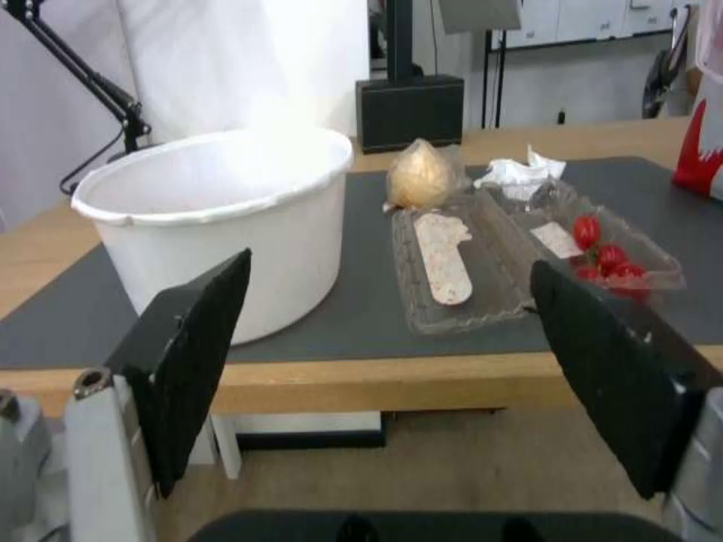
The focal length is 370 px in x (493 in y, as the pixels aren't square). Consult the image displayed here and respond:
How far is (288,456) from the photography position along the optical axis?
1.216 meters

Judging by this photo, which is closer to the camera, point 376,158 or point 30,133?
point 376,158

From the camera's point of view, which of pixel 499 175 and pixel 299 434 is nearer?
pixel 499 175

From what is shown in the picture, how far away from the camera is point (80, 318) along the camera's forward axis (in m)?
0.326

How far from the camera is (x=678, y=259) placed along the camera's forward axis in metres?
0.339

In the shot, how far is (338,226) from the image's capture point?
316mm

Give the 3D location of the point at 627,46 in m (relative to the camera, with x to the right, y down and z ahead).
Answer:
(2.083, -1.331, 2.818)

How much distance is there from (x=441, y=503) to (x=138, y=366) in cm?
113.0

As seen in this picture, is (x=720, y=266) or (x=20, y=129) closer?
(x=720, y=266)

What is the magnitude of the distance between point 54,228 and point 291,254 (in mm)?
463

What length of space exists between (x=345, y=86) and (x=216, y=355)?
80.5 centimetres

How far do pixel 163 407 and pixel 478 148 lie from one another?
71.1 cm

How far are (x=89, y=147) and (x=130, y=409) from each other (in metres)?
1.031

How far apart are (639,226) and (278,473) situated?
1101mm

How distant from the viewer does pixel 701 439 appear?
6.9cm

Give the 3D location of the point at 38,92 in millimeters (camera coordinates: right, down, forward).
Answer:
(-748, -315, 835)

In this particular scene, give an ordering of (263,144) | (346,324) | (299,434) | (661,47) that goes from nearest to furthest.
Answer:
(346,324), (263,144), (299,434), (661,47)

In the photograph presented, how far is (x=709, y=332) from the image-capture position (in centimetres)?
26.1

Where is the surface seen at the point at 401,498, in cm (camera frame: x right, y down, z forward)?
(11.9, 50.3, 107.9)

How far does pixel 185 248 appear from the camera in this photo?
237 millimetres

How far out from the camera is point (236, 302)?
0.378ft

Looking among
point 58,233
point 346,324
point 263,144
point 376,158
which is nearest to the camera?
point 346,324

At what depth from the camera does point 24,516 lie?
0.214ft
